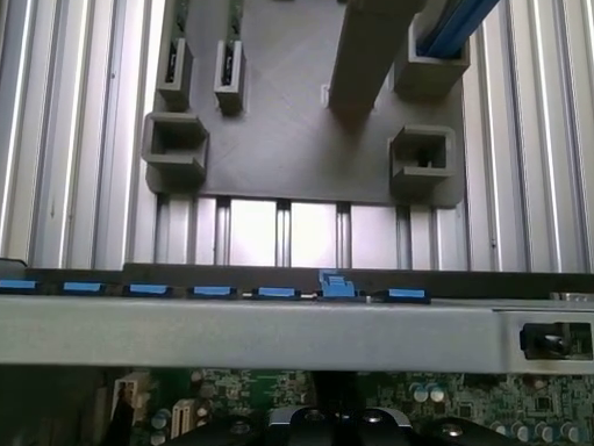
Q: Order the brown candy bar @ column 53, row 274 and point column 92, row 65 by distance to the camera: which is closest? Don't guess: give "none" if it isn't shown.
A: none
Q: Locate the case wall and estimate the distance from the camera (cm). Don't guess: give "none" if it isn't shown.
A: column 279, row 333, 12.0 cm
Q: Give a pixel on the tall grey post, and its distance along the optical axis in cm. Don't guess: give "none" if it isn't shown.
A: column 377, row 29, 20.4 cm
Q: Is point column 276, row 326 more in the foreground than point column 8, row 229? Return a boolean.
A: True
